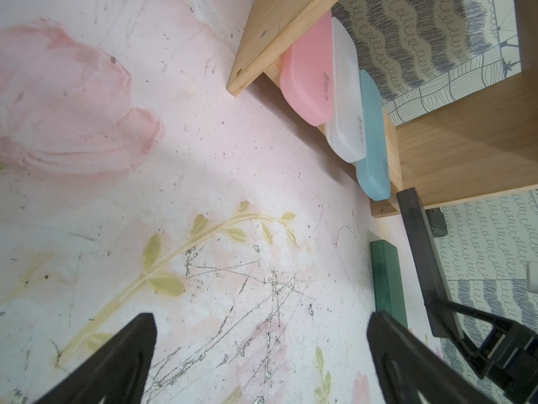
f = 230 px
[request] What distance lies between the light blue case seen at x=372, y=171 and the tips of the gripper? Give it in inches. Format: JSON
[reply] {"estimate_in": 10.8}
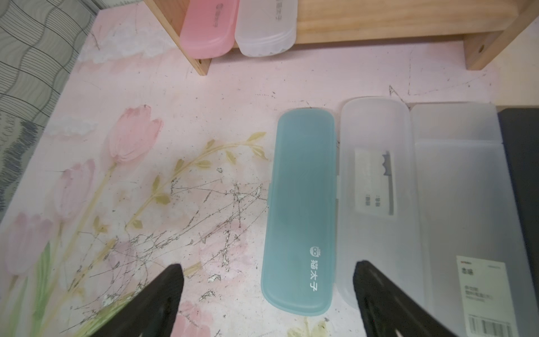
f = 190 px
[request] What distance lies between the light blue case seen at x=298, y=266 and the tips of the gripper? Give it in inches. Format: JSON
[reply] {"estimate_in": 4.7}
